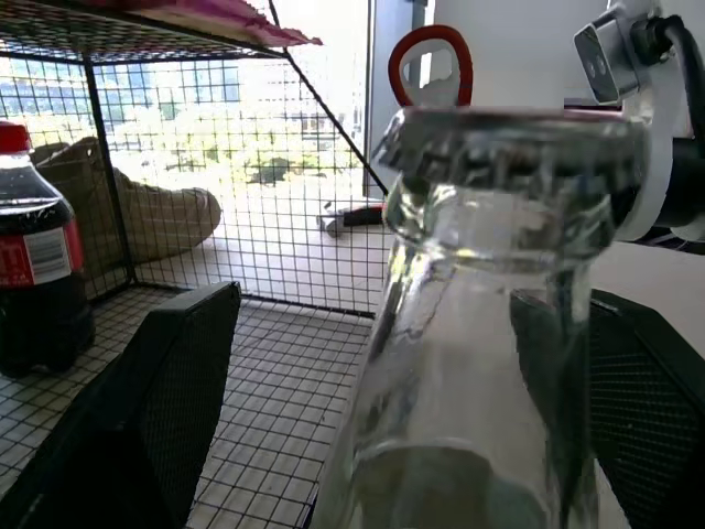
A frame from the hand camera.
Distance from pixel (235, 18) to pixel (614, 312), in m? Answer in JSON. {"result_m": 0.198}
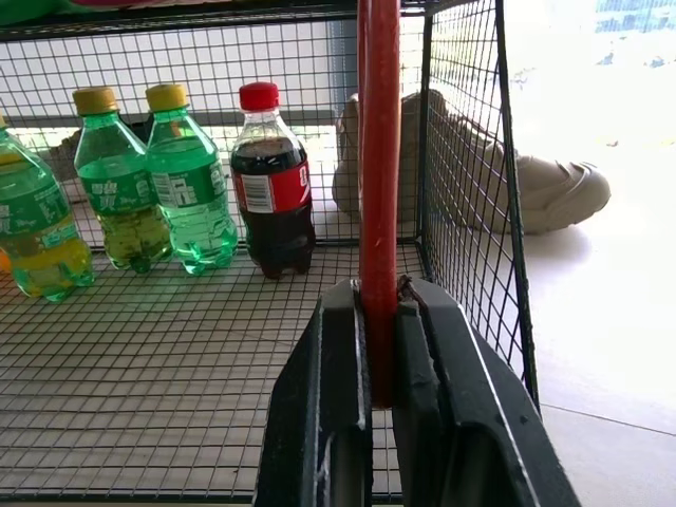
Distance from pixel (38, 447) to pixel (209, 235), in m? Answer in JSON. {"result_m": 0.179}
